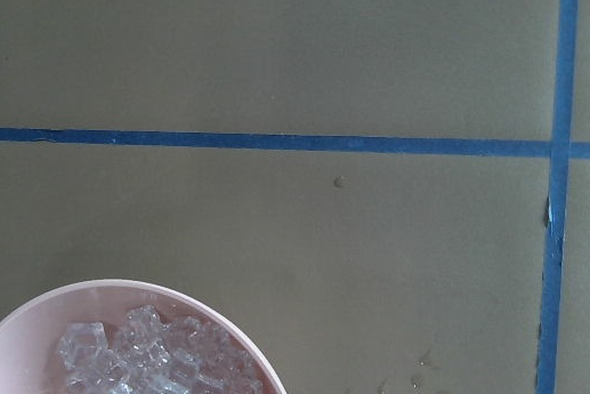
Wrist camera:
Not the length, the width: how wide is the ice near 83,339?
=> 0.032 metres
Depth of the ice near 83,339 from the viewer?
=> 0.336 metres
